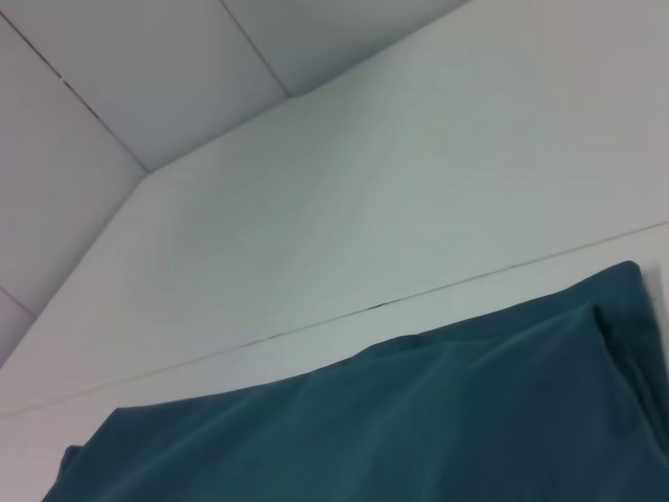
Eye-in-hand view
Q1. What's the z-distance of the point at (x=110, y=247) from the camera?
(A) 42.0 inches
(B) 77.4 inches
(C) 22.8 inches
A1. (A) 42.0 inches

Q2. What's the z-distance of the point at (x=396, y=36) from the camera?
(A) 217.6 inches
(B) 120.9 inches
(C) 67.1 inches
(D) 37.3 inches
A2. (D) 37.3 inches

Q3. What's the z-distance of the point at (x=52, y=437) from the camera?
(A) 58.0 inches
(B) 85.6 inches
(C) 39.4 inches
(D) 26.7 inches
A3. (D) 26.7 inches

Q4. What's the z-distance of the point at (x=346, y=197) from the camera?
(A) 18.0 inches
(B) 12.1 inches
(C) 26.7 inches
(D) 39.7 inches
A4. (C) 26.7 inches

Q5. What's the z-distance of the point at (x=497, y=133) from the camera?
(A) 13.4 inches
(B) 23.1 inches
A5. (B) 23.1 inches

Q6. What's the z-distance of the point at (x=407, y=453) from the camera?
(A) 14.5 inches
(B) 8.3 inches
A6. (A) 14.5 inches

